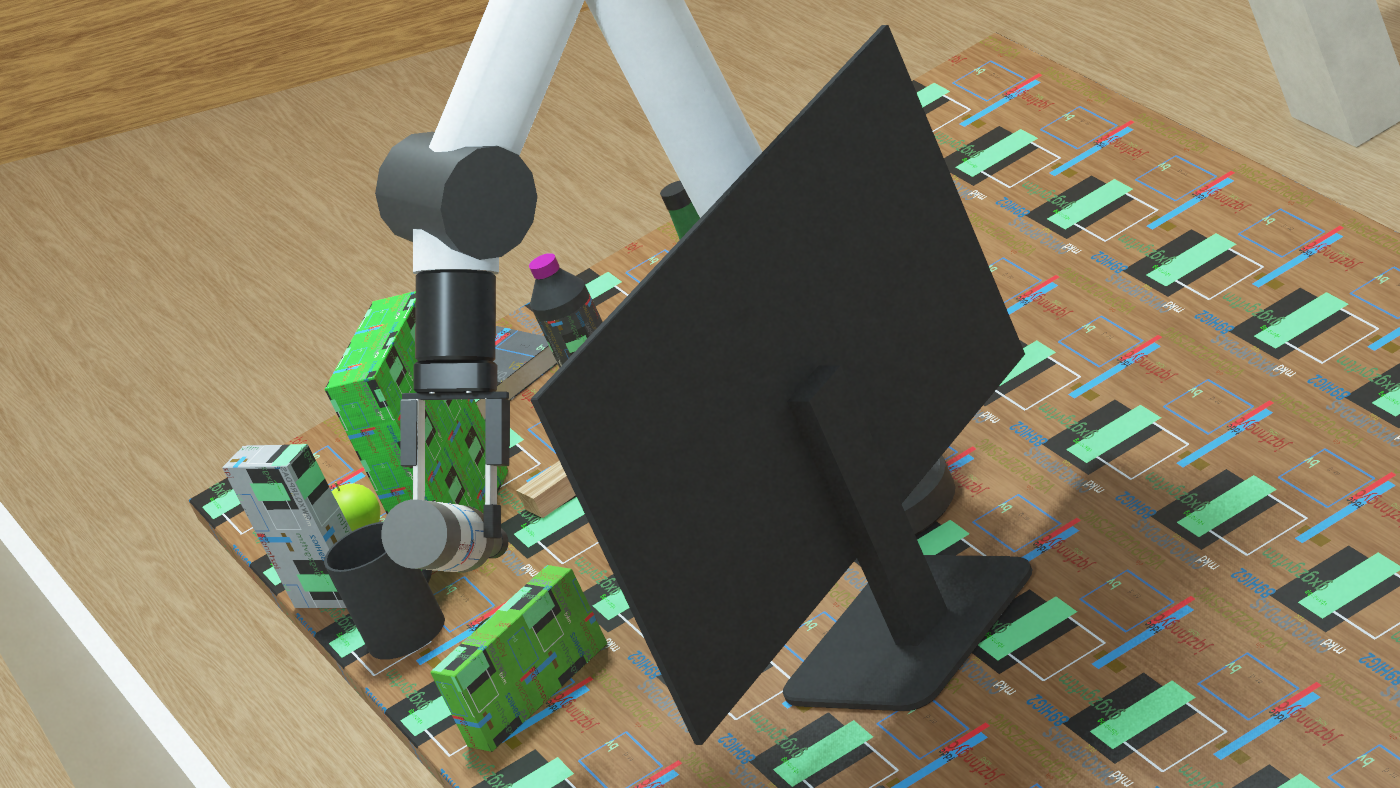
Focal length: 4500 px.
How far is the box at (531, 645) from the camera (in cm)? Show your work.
Actual size ≈ 17.7 cm
Edges: (453, 718), (585, 597)
Apparent size = √((585 - 453)² + (718 - 597)²) = 179 px
Distance = focal length · actual size / apparent size = 4500 · 17.7 / 179 = 445.0 cm
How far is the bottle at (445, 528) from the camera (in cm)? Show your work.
Actual size ≈ 5.8 cm
Edges: (441, 570), (448, 504)
Apparent size = √((448 - 441)² + (570 - 504)²) = 66 px
Distance = focal length · actual size / apparent size = 4500 · 5.8 / 66 = 395.5 cm
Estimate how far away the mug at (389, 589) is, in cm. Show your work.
Actual size ≈ 13.7 cm
Edges: (358, 528), (419, 648)
Apparent size = √((419 - 358)² + (648 - 528)²) = 135 px
Distance = focal length · actual size / apparent size = 4500 · 13.7 / 135 = 456.7 cm
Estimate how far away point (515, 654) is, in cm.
421.6
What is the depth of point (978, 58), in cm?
510.6
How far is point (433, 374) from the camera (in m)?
4.005
